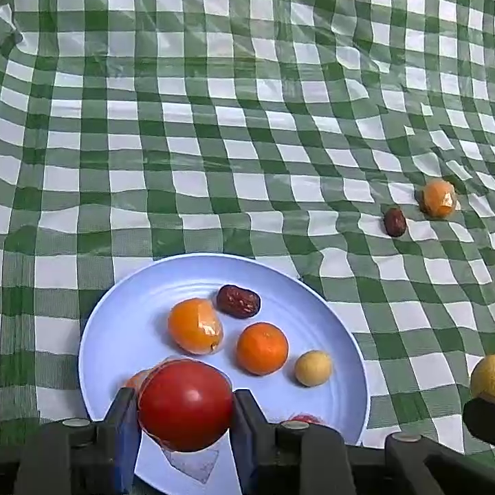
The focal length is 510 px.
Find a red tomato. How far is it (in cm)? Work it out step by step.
Position in the image: (185, 402)
Endpoints: (185, 359), (185, 451)
Apparent size = 451 - 359 = 92 px
Real size ≈ 2.6 cm
Distance from the camera = focal length × real size / apparent size = 510 × 2.6 / 92 = 14.4 cm
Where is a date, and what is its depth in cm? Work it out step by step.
Position in the image: (238, 303)
Endpoints: (217, 296), (260, 308)
Apparent size = √((260 - 217)² + (308 - 296)²) = 45 px
Real size ≈ 3.4 cm
Distance from the camera = focal length × real size / apparent size = 510 × 3.4 / 45 = 38.5 cm
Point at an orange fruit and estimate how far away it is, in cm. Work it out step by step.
Position in the image: (262, 346)
Endpoints: (262, 322), (262, 375)
Apparent size = 375 - 322 = 53 px
Real size ≈ 3.6 cm
Distance from the camera = focal length × real size / apparent size = 510 × 3.6 / 53 = 34.6 cm
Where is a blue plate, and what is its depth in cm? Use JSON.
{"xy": [124, 340], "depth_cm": 34.9}
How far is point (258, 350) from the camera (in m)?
0.345
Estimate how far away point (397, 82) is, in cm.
63.8
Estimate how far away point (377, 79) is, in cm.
62.7
